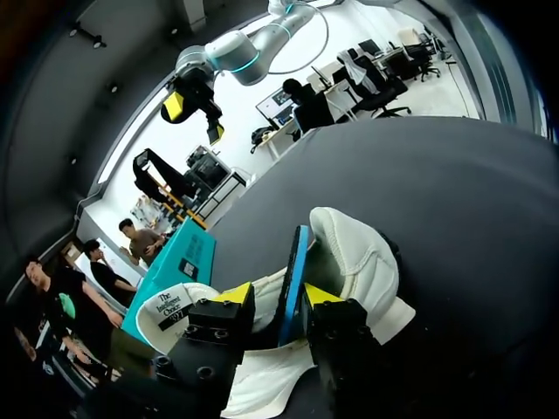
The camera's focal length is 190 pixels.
Input: Give me the depth of the white shoe at 358,257. In metres, please. Roughly is fine.
Output: 0.1 m.
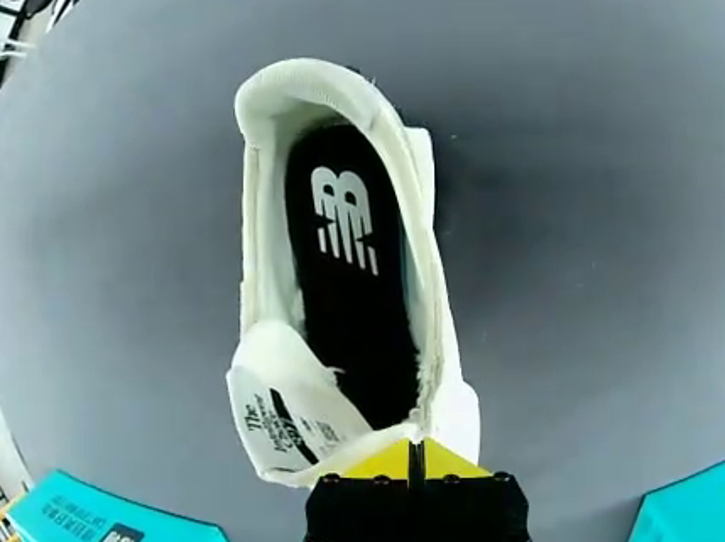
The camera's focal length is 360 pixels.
Input: Give me the depth of the black insole at 345,252. In metres, please. Roughly is fine.
Output: 0.2 m.
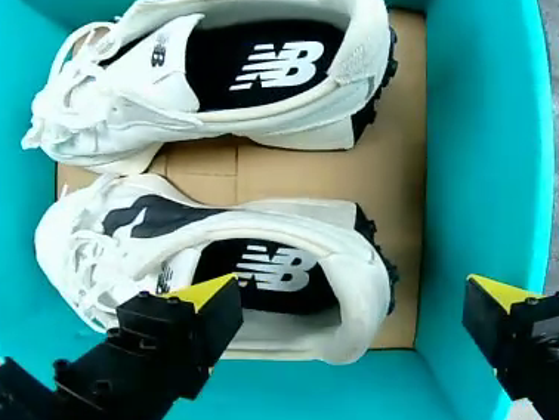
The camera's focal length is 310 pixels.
Input: Give me the depth of the spot at pixel 221,296. In metres, please. Roughly is fine.
Output: 0.1 m.
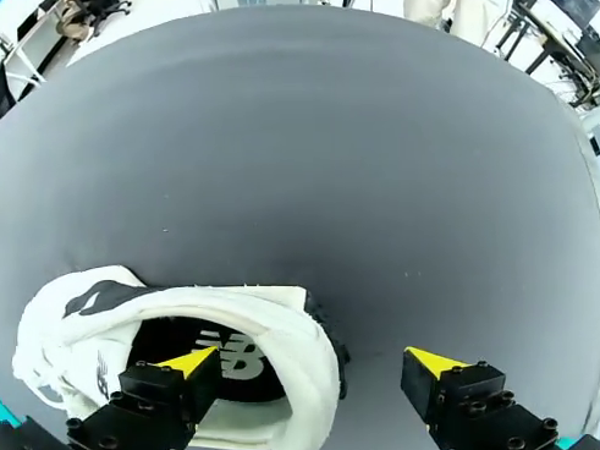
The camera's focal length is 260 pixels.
Input: Give me the depth of the spot at pixel 280,240. In metres, please. Roughly is fine.
Output: 0.2 m.
